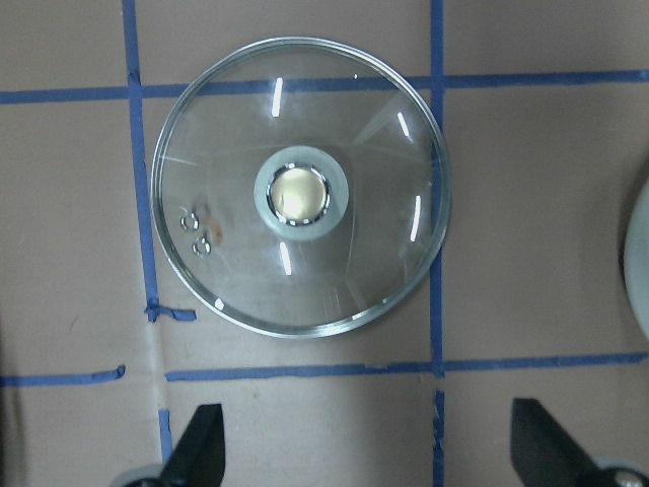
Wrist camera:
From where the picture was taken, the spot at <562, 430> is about 12.4 cm away.
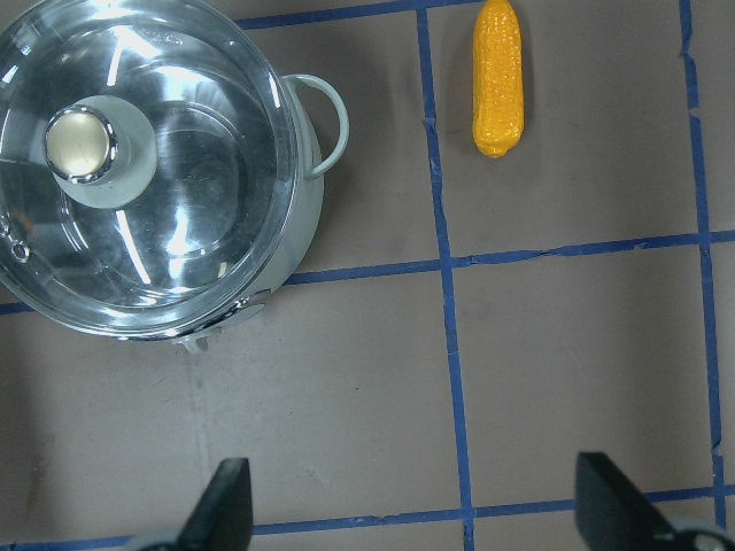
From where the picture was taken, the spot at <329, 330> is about 49.9 cm away.
